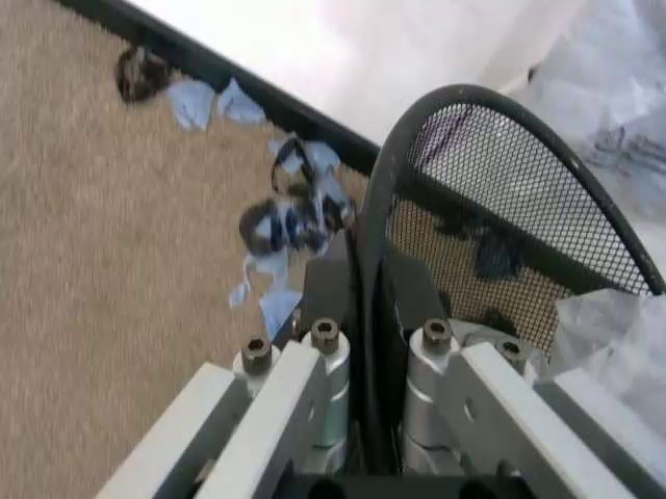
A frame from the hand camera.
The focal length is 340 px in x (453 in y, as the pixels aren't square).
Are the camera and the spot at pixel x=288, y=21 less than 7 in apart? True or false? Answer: false
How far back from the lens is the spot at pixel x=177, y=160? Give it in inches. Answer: Maybe 16.6 in.
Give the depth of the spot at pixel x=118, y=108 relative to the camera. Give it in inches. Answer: 16.4 in or so.
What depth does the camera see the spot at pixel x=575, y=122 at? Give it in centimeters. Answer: Depth: 24.3 cm.
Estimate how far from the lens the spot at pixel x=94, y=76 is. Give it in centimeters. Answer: Around 41.8 cm.
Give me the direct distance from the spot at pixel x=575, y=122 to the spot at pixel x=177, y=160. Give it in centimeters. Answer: About 40.9 cm, straight-line.
